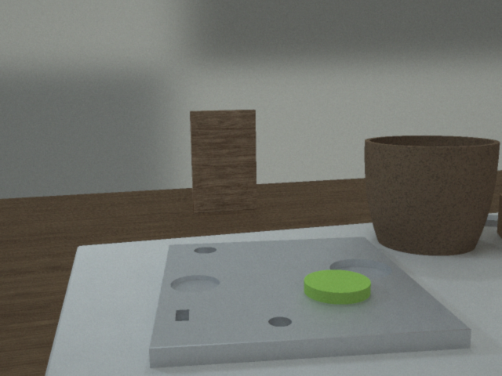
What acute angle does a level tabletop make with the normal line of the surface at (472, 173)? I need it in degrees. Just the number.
2
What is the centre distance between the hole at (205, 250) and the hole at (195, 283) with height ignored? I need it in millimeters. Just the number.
85
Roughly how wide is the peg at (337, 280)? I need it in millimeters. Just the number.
47
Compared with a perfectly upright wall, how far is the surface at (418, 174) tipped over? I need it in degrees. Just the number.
2
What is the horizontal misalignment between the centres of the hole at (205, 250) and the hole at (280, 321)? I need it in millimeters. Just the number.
165
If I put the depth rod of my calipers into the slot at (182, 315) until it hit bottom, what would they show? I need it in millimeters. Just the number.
6
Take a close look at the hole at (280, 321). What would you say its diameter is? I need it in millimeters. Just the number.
15
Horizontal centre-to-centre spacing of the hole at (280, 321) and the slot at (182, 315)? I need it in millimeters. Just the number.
63
